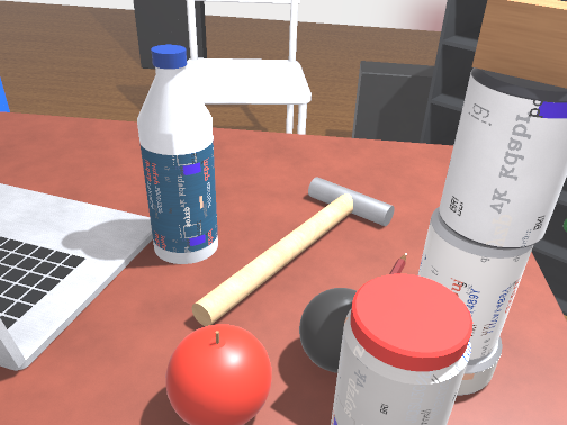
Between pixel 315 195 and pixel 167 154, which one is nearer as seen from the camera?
pixel 167 154

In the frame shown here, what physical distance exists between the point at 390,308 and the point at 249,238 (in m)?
0.31

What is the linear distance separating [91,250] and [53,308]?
3.51 inches

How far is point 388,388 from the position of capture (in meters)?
0.29

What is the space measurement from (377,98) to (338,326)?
169.6 centimetres

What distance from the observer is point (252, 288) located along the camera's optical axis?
503mm

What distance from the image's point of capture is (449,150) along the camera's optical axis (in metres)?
0.82

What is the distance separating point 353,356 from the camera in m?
0.30

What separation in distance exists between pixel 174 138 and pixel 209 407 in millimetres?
242

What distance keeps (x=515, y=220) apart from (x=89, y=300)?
380 mm

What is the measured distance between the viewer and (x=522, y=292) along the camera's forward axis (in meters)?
0.53

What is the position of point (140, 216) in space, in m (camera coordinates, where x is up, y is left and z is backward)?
(-0.005, 0.166, -0.607)

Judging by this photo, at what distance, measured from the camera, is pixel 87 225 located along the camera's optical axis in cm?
58.8

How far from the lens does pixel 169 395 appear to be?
1.200ft

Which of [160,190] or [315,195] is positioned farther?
[315,195]

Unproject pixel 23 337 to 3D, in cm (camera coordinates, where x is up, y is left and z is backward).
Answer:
(-10.6, 22.0, -44.4)

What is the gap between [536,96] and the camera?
0.939 feet

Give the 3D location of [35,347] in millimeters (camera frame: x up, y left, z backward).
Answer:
(-113, 206, -436)

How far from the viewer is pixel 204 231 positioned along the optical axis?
542 mm

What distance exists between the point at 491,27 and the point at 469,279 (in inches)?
6.51
